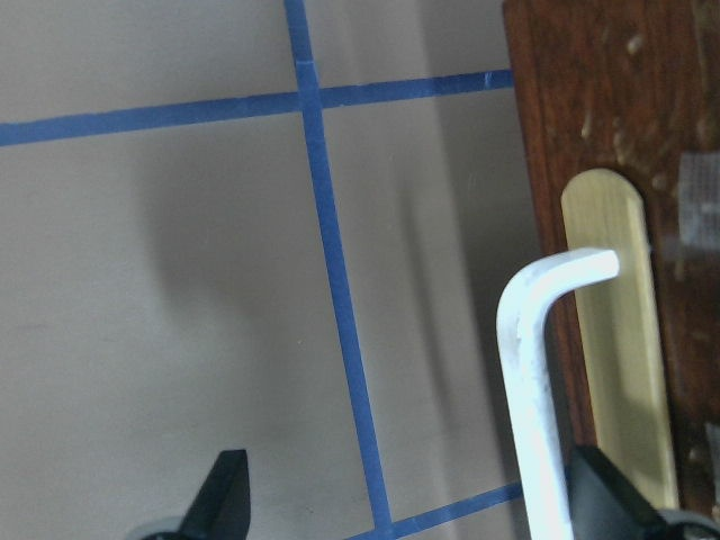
measured depth of the surface at (x=54, y=117) = 23.4 cm
deeper object, the surface at (x=654, y=449) vs the surface at (x=362, y=327) = The surface at (x=362, y=327)
direct distance the surface at (x=288, y=333)–the surface at (x=587, y=370) = 15.5 cm
3D dist the surface at (x=654, y=449) to the surface at (x=362, y=327) = 16.2 cm
the surface at (x=354, y=34) camera distance = 26.7 cm
distance camera to the surface at (x=587, y=370) = 15.7 cm
nearer to lens (the surface at (x=658, y=487) / the surface at (x=288, y=333)) = The surface at (x=658, y=487)
